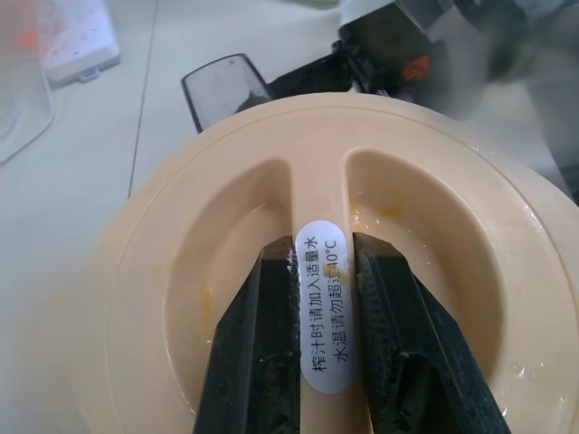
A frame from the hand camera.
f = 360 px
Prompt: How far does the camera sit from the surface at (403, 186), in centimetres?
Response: 11.1

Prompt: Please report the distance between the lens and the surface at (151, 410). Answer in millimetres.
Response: 88

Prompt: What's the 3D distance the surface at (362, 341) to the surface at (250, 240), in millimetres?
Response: 54

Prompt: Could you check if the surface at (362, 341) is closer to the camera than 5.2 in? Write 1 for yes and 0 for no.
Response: 1

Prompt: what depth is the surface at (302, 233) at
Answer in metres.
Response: 0.093

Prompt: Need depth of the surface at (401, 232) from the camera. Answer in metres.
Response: 0.115

